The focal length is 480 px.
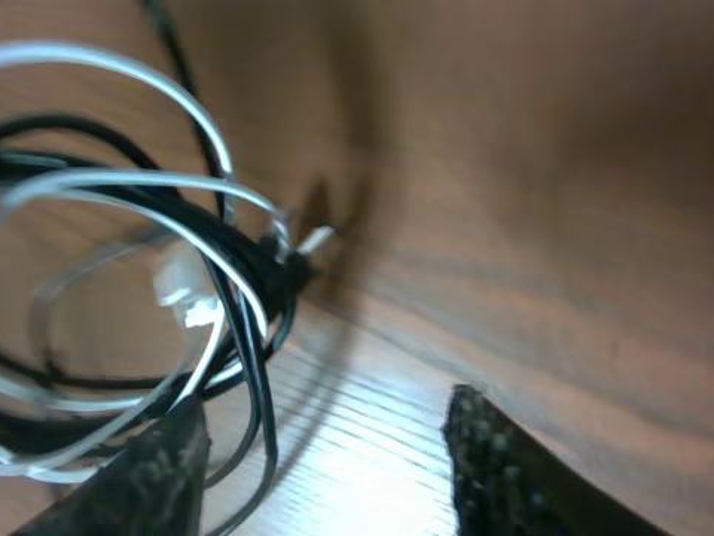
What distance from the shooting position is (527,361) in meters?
0.19

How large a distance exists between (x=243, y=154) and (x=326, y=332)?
3.72 inches

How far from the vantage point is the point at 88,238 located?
26.6 cm

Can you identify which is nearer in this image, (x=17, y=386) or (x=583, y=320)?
(x=583, y=320)

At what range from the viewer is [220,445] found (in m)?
0.23

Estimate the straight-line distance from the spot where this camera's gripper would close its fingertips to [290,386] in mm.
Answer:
131

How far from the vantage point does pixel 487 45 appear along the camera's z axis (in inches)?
7.51

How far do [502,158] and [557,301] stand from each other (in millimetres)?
57

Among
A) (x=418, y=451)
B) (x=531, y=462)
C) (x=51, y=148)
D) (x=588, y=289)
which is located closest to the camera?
(x=531, y=462)

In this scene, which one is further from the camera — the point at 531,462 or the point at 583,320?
the point at 583,320

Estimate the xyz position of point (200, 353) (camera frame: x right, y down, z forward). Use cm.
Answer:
(-8.0, 4.4, 23.9)

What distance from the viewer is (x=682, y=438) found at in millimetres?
171

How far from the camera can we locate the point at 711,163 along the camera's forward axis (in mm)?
167

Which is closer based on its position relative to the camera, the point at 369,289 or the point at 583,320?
the point at 583,320

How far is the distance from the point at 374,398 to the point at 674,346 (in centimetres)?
11.0

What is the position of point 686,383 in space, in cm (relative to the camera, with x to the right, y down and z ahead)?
(10.9, 3.9, 17.0)

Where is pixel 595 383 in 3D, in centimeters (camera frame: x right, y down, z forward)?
(8.5, 4.1, 17.9)

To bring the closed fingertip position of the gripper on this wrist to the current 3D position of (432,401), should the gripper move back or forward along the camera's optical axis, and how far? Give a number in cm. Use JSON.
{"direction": "forward", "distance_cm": 10.5}

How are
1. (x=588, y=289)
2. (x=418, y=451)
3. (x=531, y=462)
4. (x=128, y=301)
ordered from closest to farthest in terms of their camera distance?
(x=531, y=462) → (x=588, y=289) → (x=418, y=451) → (x=128, y=301)

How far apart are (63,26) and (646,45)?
0.987 feet

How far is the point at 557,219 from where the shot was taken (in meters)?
0.18

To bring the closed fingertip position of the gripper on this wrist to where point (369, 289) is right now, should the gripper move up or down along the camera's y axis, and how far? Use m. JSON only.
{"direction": "up", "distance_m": 0.025}

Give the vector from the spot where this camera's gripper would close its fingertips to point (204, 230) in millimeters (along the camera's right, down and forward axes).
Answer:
(-39, -46, 54)

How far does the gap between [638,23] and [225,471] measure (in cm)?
25.2

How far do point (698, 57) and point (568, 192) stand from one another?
5.7 centimetres

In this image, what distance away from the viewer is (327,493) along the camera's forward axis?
8.48 inches

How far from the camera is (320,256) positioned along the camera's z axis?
216 millimetres
